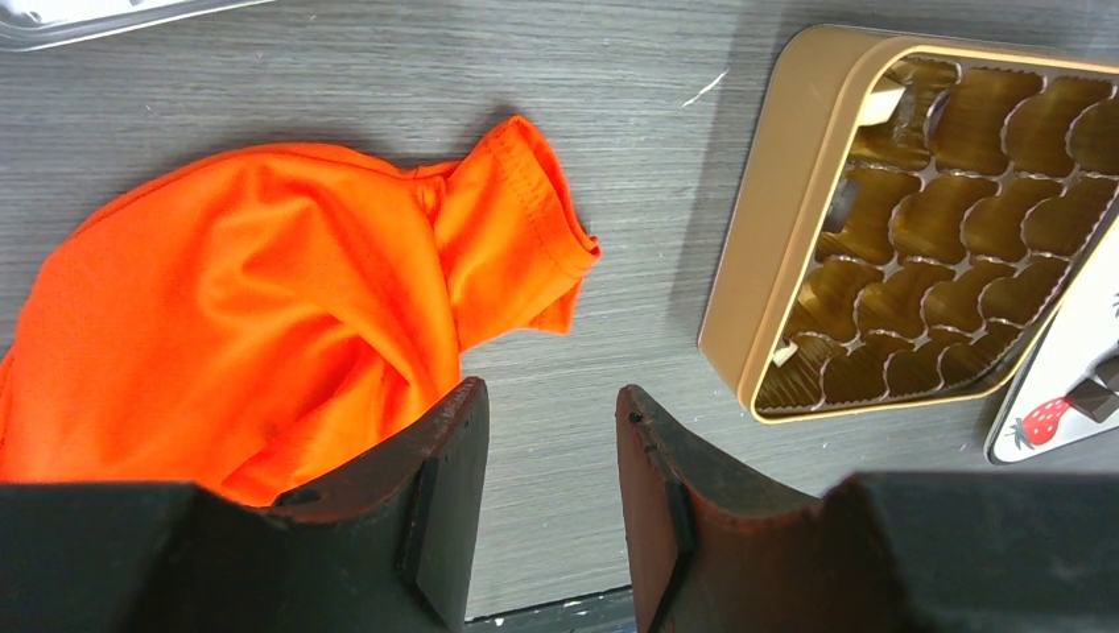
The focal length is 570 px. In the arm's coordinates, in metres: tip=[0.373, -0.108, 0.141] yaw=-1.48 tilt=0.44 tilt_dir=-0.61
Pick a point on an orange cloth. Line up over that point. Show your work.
Orange cloth: at (261, 303)
Going straight down, the gripper lands at: (478, 237)
Gap right in the picture ≈ -0.088 m
Gap up in the picture ≈ -0.018 m
Picture right, in the arm's axes = (cos(yaw), sin(yaw)) = (cos(-1.48), sin(-1.48)) = (0.091, -0.996)
Picture up, in the arm's axes = (-sin(yaw), cos(yaw)) = (0.996, 0.091)
Move = gap right * picture right + gap up * picture up = -0.088 * (0.091, -0.996) + (-0.018) * (0.996, 0.091) = (-0.026, 0.086) m
Target = tip + move = (0.373, -0.108) + (-0.026, 0.086) = (0.347, -0.022) m
Distance to move = sqrt((-0.026)^2 + 0.086^2) = 0.090 m
Lined up already (within 0.02 m)? 0.090 >= 0.02, so no
